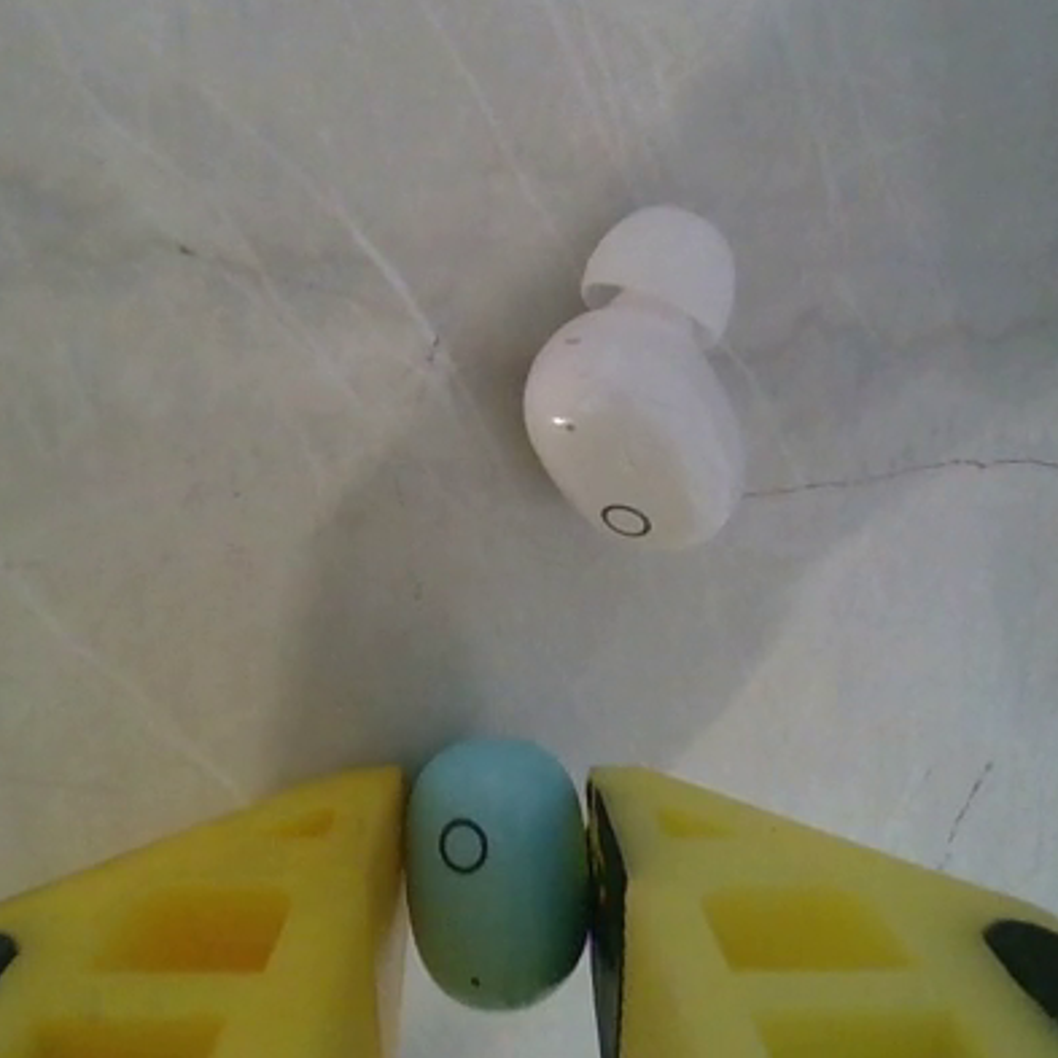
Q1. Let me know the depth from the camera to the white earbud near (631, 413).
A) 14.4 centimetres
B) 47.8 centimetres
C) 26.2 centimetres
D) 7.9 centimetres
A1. D)

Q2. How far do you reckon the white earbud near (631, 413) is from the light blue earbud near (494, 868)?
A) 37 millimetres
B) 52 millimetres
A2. A)

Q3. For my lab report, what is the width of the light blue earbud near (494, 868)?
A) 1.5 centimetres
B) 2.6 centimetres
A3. A)

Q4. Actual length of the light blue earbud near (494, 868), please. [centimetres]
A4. 2.1 centimetres

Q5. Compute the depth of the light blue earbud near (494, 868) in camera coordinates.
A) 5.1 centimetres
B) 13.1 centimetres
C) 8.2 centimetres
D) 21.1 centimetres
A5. C)

